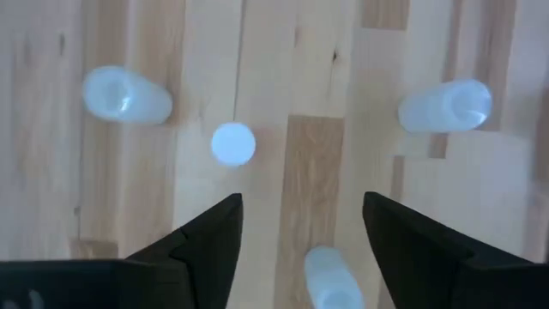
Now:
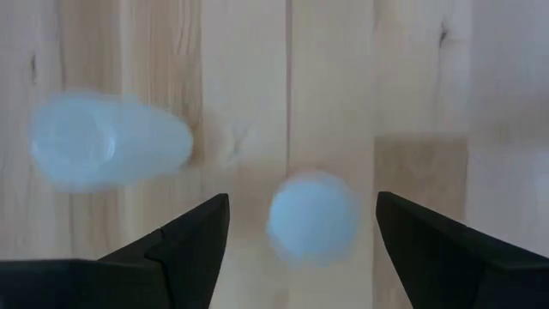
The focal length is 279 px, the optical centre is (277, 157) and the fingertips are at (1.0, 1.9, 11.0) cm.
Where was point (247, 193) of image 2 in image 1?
[206, 144]
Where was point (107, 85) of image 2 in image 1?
[115, 59]
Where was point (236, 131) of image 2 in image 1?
[201, 101]
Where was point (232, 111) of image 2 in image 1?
[200, 87]
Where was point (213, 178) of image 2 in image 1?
[184, 133]
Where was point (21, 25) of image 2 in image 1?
[55, 13]
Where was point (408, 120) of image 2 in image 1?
[310, 106]
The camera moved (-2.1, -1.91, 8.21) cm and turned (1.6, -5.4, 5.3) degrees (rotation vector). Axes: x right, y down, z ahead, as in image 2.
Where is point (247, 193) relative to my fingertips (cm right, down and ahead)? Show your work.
In image 1: (206, 144)
Lens distortion: small
With the camera's turn undone = (206, 144) rotated by (-1.6, 5.4, -5.3) degrees = (233, 157)
Parallax in y = 157 - 193 = -36 px
Pixels from centre = 157 - 157 = 0 px
Depth = (focal length · move down - pixels from centre · move ahead) / parallax = (279 · (-1.91) - 0 · 8.21) / (-36) = (-532.89 - 0) / (-36) = -532.89 / (-36) = 14.8 cm
Right of the camera = (x - centre x) · depth / focal length = (247 - 277) · 14.8 / 279 = -1.6 cm
Down from the camera = (y - centre y) · depth / focal length = (193 - 157) · 14.8 / 279 = 1.9 cm
Offset = (right, down, depth) - fingertips = (-1.6, 1.9, 14.8) - (1.0, 1.9, 11.0) = (-2.6, 0.0, 3.8) cm
Between the fingers? no
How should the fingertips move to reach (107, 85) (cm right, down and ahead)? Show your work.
In image 1: (115, 59)
Lens distortion: small
With the camera's turn undone = (115, 59) rotated by (-1.6, 5.4, -5.3) degrees = (142, 85)
Parallax in x = 142 - 107 = 35 px
Pixels from centre = 142 - 277 = -135 px
Depth = (focal length · move right - pixels from centre · move ahead) / parallax = (279 · (-2.1) - (-135) · 8.21) / 35 = (-585.9 - (-1108.35)) / 35 = 522.45 / 35 = 14.9 cm
Right of the camera = (x - centre x) · depth / focal length = (107 - 277) · 14.9 / 279 = -9.1 cm
Down from the camera = (y - centre y) · depth / focal length = (85 - 157) · 14.9 / 279 = -3.8 cm
Offset = (right, down, depth) - fingertips = (-9.1, -3.8, 14.9) - (1.0, 1.9, 11.0) = (-10.1, -5.7, 3.9) cm
Between the fingers? no
